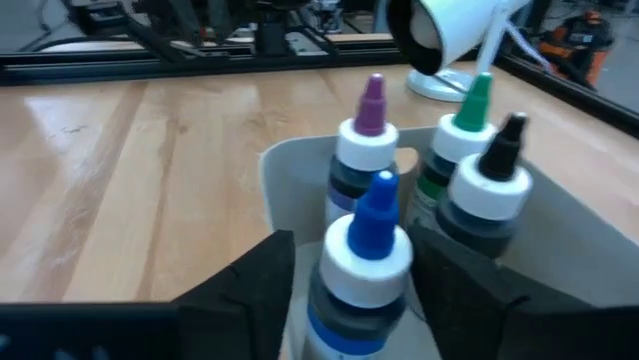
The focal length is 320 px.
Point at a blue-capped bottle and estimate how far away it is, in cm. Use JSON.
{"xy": [355, 308], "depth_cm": 9.2}
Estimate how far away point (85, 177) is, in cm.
27.3
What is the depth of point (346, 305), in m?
0.09
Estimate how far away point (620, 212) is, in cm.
26.1
